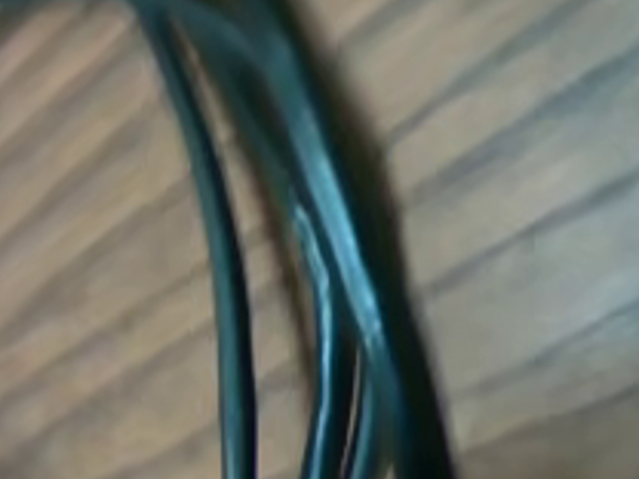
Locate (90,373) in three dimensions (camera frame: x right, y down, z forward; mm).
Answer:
(-32, 20, 155)

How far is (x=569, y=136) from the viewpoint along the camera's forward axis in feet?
0.336

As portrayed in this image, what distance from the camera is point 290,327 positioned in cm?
13.0

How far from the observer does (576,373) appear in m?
0.105

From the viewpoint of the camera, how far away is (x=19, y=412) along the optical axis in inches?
6.56

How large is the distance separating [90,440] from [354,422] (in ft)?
0.170

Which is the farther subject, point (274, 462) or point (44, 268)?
point (44, 268)

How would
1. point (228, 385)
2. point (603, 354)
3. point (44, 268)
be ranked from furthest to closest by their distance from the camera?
point (44, 268), point (228, 385), point (603, 354)

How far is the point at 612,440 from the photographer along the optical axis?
10.3cm

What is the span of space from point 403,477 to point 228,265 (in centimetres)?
3.6

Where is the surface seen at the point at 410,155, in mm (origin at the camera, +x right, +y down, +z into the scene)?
(11, -10, 115)

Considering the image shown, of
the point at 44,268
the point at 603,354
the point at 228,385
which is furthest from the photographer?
the point at 44,268

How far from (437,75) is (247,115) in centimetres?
2.7

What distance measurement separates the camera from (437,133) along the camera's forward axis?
0.113 metres

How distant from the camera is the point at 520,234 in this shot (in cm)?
10.7

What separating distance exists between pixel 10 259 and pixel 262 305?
5.0 centimetres

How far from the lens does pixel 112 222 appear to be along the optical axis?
0.486 ft

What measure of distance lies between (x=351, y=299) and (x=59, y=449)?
6.6 cm

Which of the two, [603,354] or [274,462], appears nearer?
[603,354]

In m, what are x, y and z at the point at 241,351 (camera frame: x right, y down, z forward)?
(-0.009, 0.014, 0.132)

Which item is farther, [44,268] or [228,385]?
[44,268]

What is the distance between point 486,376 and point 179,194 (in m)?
0.050

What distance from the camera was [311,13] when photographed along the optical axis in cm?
12.2
